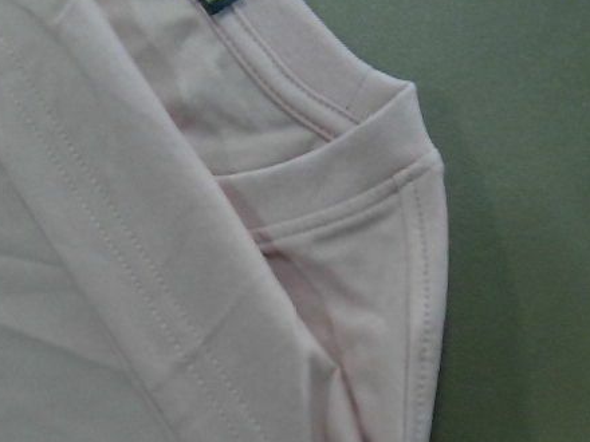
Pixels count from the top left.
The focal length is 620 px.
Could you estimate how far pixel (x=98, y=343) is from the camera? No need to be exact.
17 cm
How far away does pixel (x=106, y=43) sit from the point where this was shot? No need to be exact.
18 cm
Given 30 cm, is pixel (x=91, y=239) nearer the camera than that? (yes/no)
Yes
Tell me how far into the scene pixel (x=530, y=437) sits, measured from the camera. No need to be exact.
16 cm
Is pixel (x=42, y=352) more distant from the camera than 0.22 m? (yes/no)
No
